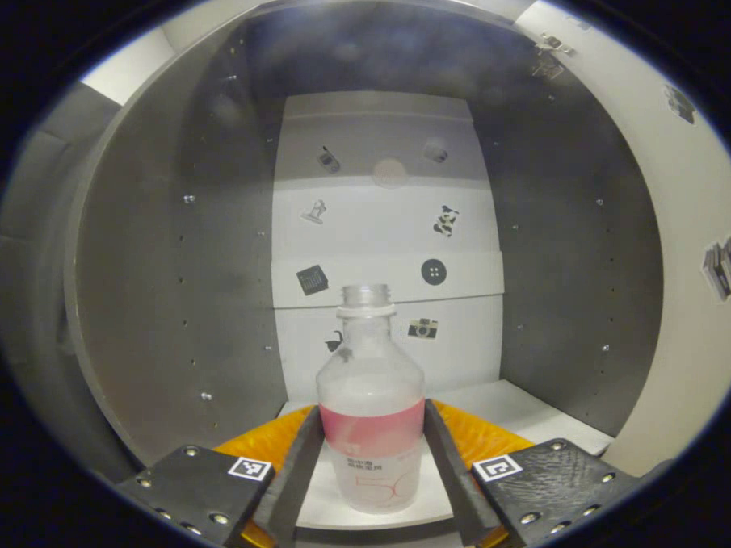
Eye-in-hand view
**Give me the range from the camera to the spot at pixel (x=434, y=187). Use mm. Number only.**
394

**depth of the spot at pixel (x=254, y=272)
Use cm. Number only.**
30.6

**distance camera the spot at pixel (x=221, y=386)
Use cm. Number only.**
18.3

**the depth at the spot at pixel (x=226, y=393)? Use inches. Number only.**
7.4

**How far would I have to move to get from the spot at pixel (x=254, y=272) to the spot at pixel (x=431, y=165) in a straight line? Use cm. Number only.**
34.0

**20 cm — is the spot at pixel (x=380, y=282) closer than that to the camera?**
no

